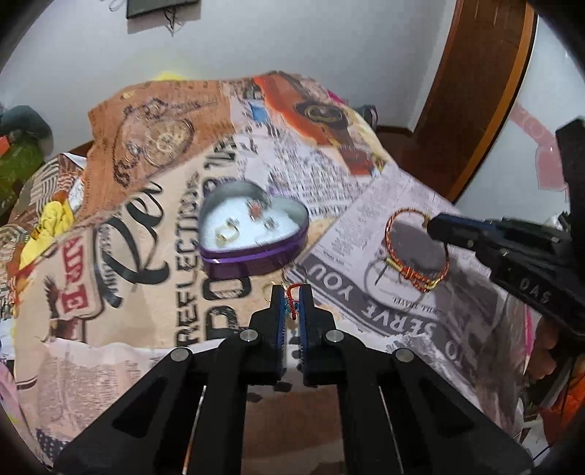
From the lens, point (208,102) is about 0.463 m away.
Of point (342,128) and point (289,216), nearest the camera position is point (289,216).
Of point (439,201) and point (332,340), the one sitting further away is point (439,201).
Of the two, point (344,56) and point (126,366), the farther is point (344,56).
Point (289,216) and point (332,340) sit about 0.143 m from each other.
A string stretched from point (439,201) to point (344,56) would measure 1.480 m.
